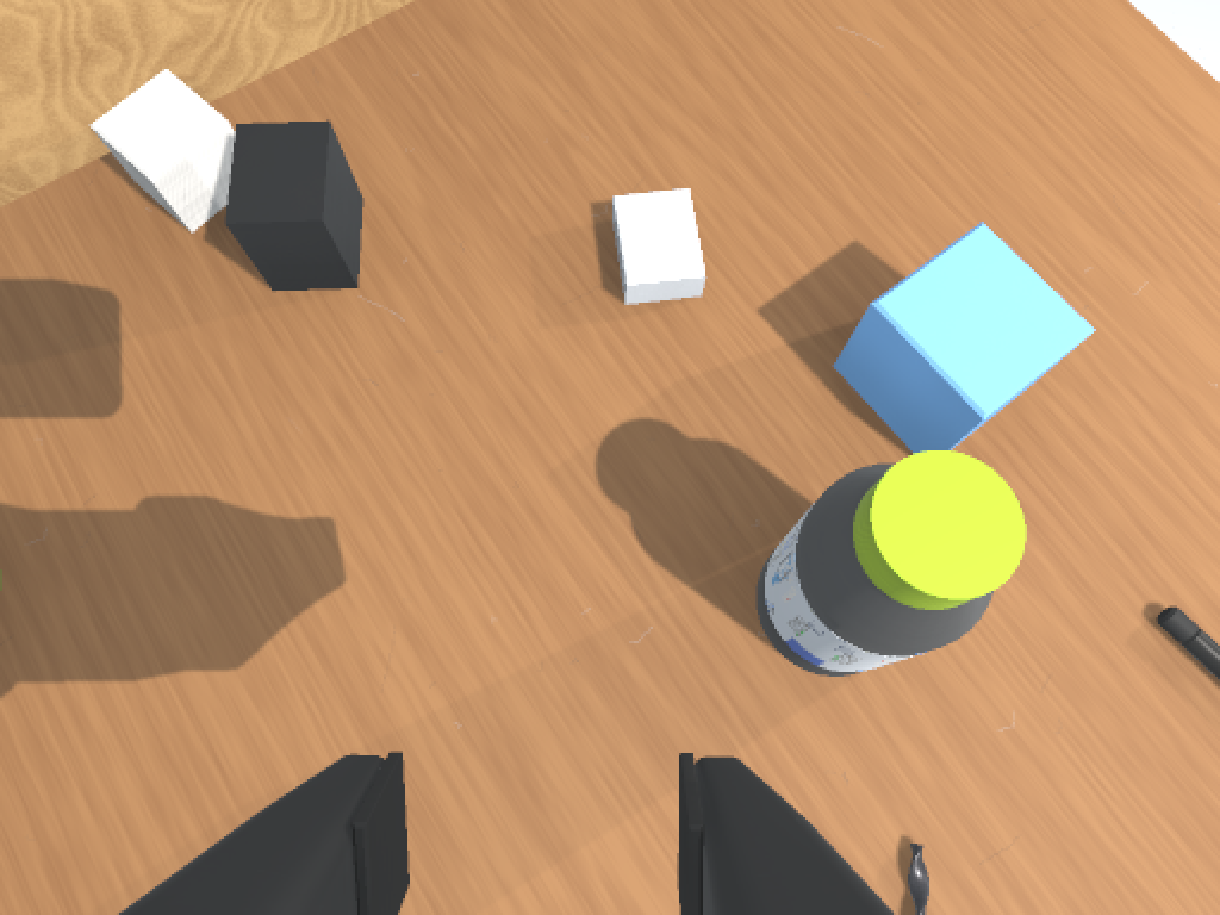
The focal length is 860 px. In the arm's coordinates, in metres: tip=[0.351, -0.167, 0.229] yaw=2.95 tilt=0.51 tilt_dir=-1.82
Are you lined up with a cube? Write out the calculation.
Cube: pixel (172, 148)
Going straight down, the gripper lands at: (577, 779)
Offset right in the image ~ -0.128 m
Offset up in the image ~ 0.185 m
Image right, in the arm's axes = (cos(yaw), sin(yaw)) = (cos(2.95), sin(2.95)) = (-0.982, 0.190)
Image up, in the arm's axes = (-sin(yaw), cos(yaw)) = (-0.190, -0.982)
Move = offset right * image right + offset up * image up = -0.128 * (-0.982, 0.190) + 0.185 * (-0.190, -0.982) = (0.091, -0.206) m
Target = tip + move = (0.351, -0.167) + (0.091, -0.206) = (0.442, -0.373) m
Distance to move = sqrt(0.091**2 + (-0.206)**2) = 0.225 m
Lined up (within 0.02 m)? 0.225 >= 0.02, so no
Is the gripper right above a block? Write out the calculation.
Block: pixel (959, 341)
Going straight down, the gripper lands at: (577, 779)
Offset right in the image ~ 0.104 m
Offset up in the image ~ 0.114 m
Image right, in the arm's axes = (cos(yaw), sin(yaw)) = (cos(2.95), sin(2.95)) = (-0.982, 0.190)
Image up, in the arm's axes = (-sin(yaw), cos(yaw)) = (-0.190, -0.982)
Move = offset right * image right + offset up * image up = 0.104 * (-0.982, 0.190) + 0.114 * (-0.190, -0.982) = (-0.124, -0.092) m
Target = tip + move = (0.351, -0.167) + (-0.124, -0.092) = (0.227, -0.259) m
Distance to move = sqrt((-0.124)**2 + (-0.092)**2) = 0.154 m
Lined up (within 0.02 m)? 0.154 >= 0.02, so no
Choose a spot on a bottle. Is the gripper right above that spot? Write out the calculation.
Bottle: pixel (889, 563)
Going straight down, the gripper lands at: (577, 779)
Offset right in the image ~ 0.062 m
Offset up in the image ~ 0.042 m
Image right, in the arm's axes = (cos(yaw), sin(yaw)) = (cos(2.95), sin(2.95)) = (-0.982, 0.190)
Image up, in the arm's axes = (-sin(yaw), cos(yaw)) = (-0.190, -0.982)
Move = offset right * image right + offset up * image up = 0.062 * (-0.982, 0.190) + 0.042 * (-0.190, -0.982) = (-0.069, -0.029) m
Target = tip + move = (0.351, -0.167) + (-0.069, -0.029) = (0.282, -0.196) m
Distance to move = sqrt((-0.069)**2 + (-0.029)**2) = 0.075 m
Lined up (within 0.02 m)? 0.075 >= 0.02, so no
